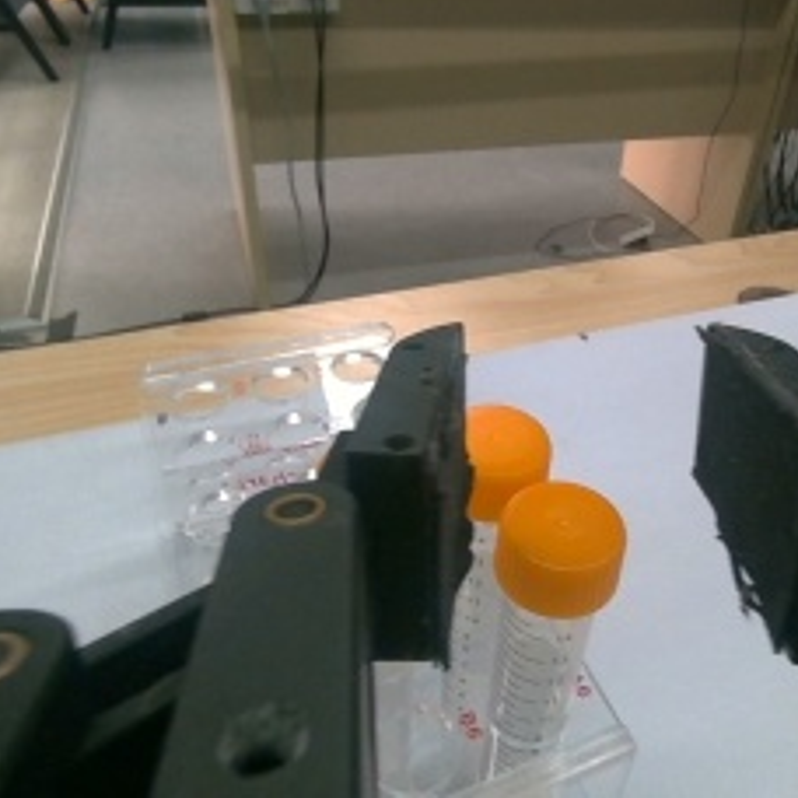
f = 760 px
The real-world width of the orange cap at pixel <561, 533> is close to 1.9cm.
The orange cap at pixel <561, 533> has a depth from the camera of 11.7cm.
